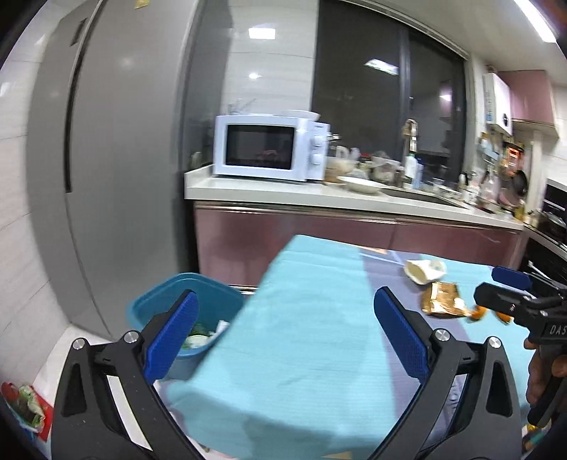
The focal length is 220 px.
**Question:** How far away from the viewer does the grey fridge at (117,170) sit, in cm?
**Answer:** 52 centimetres

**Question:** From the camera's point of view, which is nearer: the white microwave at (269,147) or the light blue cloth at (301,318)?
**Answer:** The light blue cloth

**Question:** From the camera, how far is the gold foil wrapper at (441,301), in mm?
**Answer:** 298 millimetres

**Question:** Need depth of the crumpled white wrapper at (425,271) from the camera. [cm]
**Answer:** 36 centimetres

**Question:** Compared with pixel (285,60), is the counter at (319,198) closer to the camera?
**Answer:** Yes

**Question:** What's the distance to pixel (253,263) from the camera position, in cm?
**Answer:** 75 centimetres

